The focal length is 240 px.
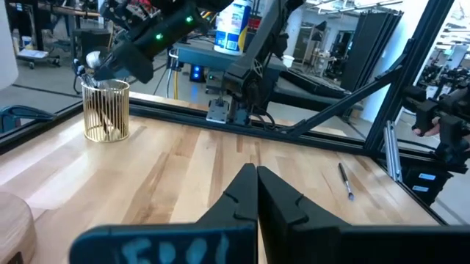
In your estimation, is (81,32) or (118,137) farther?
(81,32)

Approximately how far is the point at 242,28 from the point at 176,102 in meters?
0.356

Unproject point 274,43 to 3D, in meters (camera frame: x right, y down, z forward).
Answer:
(0.094, -0.228, 0.589)

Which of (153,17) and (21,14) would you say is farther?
(21,14)

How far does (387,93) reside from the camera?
22.40 inches

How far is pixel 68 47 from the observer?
11.614ft

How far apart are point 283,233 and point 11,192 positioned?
0.376 m

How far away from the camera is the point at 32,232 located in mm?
227

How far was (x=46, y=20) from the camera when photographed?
11.264 ft

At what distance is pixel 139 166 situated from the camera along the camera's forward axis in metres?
0.396

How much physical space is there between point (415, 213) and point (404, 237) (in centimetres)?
50.5

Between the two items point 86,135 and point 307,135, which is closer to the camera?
point 86,135

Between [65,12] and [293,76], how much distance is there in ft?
13.118

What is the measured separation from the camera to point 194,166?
0.428 m

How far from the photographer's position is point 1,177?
312 millimetres

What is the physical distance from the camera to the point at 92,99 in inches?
16.51

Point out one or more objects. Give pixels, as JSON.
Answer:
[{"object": "gold wire cup", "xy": [106, 110]}]

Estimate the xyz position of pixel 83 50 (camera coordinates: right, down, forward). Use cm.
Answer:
(-211.8, -116.7, 325.7)
